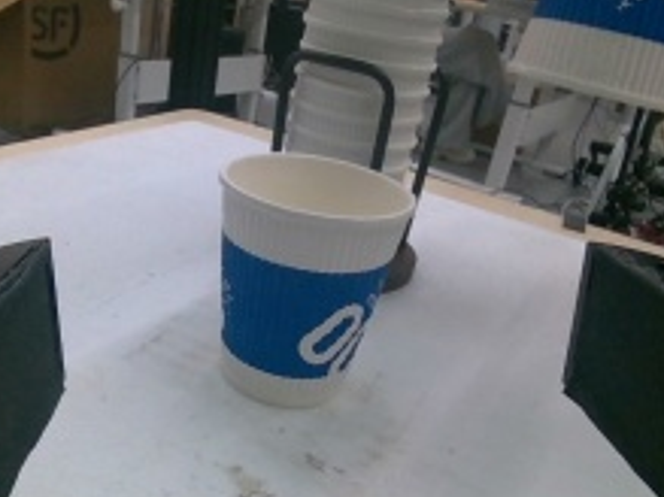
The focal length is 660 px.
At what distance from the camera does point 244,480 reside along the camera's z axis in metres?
0.24

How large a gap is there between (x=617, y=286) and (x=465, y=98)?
11.489 feet

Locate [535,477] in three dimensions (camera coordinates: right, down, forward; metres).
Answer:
(0.081, 0.093, 0.274)

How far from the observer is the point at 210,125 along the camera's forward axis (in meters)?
0.69

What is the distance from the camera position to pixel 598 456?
296mm

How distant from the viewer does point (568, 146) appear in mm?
3466

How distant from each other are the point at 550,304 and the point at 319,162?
0.21m

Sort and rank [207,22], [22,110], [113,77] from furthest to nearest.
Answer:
[113,77] > [22,110] > [207,22]

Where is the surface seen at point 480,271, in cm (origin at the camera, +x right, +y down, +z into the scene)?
(9.9, 1.6, 46.3)

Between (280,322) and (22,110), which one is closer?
(280,322)

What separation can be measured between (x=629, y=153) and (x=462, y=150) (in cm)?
167.5

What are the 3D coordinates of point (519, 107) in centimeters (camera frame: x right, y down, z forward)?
(74.2, -56.4, 276.3)

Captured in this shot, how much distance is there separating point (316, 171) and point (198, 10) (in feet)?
4.11

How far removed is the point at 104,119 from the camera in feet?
8.75

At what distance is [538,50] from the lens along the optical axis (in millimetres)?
288

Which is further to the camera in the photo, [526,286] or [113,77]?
[113,77]

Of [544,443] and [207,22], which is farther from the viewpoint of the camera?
[207,22]

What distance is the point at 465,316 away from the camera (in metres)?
0.40

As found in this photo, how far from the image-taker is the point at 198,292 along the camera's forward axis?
1.165 feet

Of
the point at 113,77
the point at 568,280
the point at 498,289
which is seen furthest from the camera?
the point at 113,77

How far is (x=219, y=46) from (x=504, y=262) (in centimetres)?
118.2

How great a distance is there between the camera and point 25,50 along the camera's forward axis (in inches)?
91.54

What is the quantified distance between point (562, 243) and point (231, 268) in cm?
36.4
